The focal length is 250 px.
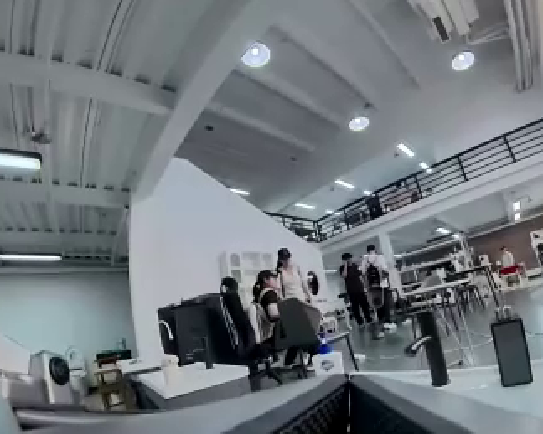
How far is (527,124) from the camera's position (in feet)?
12.30

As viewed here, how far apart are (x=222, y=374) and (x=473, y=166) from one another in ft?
21.39

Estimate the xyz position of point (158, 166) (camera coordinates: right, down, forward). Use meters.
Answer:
(-1.187, -0.528, 2.722)

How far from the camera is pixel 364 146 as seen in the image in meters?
7.36

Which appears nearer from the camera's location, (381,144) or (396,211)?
(396,211)

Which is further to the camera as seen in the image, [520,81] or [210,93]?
[520,81]

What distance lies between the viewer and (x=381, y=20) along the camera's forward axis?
14.105 ft

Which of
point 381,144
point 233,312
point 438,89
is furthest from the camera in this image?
point 381,144

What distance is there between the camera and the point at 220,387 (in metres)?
1.00

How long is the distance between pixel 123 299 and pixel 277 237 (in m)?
3.56

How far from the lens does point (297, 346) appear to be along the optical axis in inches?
75.48

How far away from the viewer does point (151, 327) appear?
2.75 metres

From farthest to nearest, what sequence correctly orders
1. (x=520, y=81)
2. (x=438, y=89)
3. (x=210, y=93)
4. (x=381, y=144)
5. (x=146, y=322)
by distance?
(x=381, y=144)
(x=438, y=89)
(x=520, y=81)
(x=146, y=322)
(x=210, y=93)

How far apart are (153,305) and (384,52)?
6683 millimetres

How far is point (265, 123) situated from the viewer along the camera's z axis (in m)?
7.41

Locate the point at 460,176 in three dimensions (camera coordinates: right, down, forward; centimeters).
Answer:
(426.3, -108.5, 480.8)

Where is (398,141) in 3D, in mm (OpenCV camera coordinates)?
(3471, -2272, 6555)

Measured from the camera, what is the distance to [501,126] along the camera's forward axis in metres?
4.29

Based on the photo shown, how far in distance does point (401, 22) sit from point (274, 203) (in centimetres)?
730.4

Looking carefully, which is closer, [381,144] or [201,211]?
[201,211]

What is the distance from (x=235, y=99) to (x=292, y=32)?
7.363 ft

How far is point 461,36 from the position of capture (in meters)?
3.90

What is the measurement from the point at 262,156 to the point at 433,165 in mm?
5285
